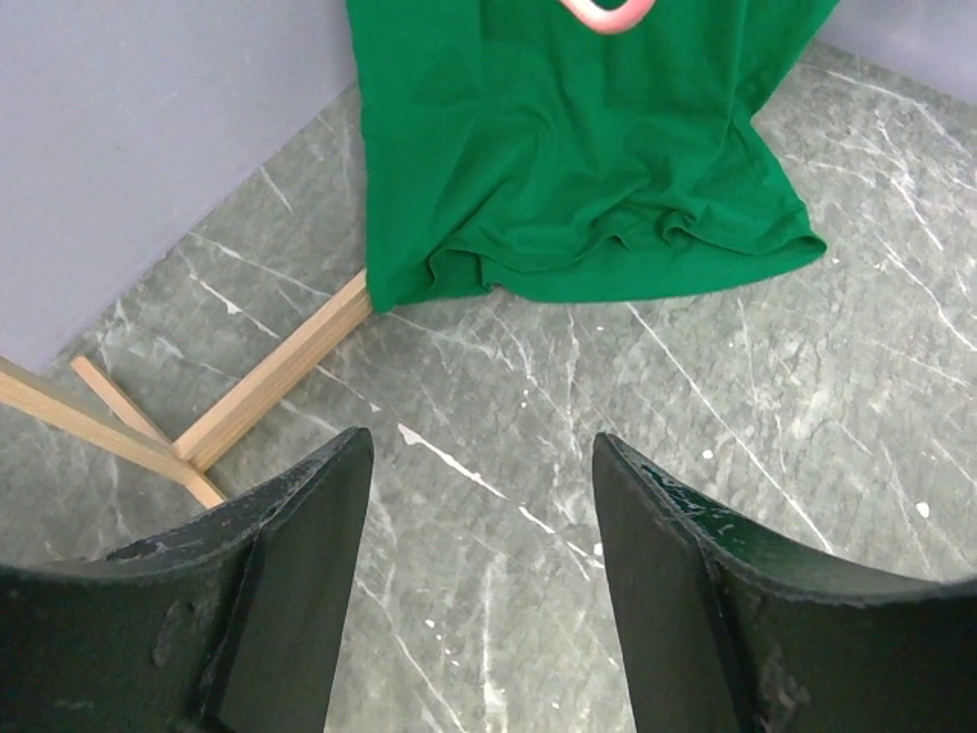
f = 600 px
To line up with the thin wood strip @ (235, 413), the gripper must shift left.
